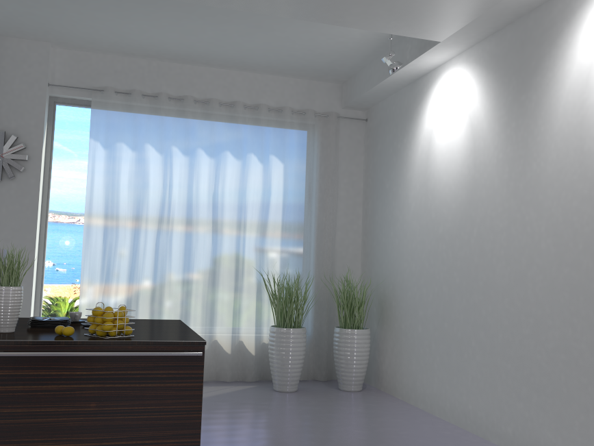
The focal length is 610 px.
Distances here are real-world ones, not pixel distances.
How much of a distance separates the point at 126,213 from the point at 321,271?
2.28 metres

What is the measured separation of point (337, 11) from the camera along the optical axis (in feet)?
15.1

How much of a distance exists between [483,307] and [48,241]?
14.4 ft

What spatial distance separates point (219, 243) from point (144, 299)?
3.29ft

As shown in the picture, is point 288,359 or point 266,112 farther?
point 266,112

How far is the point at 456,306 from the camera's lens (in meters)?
5.21

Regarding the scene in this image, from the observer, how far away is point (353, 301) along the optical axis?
21.3 feet

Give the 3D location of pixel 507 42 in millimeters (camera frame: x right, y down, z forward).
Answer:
(1633, -1403, 4737)

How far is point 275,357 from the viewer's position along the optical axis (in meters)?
6.20

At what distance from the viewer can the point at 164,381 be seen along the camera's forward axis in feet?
10.3

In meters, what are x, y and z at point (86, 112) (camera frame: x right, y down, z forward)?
(-2.29, -1.21, 6.57)

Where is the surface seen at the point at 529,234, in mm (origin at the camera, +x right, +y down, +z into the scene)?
(1657, 83, 4363)

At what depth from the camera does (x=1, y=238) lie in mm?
5987

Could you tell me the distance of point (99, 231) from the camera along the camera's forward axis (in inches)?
249

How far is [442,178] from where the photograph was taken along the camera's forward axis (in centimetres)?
556

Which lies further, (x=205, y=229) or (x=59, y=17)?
(x=205, y=229)

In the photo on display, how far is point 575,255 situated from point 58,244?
4976 millimetres

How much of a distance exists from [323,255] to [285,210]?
680 mm

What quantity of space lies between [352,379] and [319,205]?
6.55ft

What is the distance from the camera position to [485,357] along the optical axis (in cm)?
478

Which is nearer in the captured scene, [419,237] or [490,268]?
[490,268]

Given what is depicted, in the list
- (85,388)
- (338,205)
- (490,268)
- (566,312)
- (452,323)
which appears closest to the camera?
(85,388)

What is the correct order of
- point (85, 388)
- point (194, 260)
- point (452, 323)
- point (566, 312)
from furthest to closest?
1. point (194, 260)
2. point (452, 323)
3. point (566, 312)
4. point (85, 388)
